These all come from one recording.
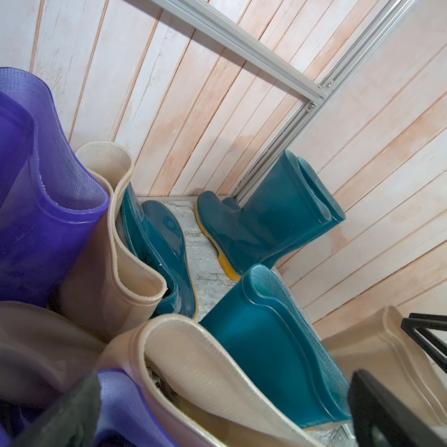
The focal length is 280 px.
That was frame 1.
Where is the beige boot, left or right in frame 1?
left

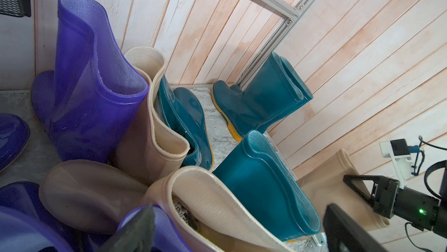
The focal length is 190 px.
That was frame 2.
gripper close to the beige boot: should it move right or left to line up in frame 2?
right

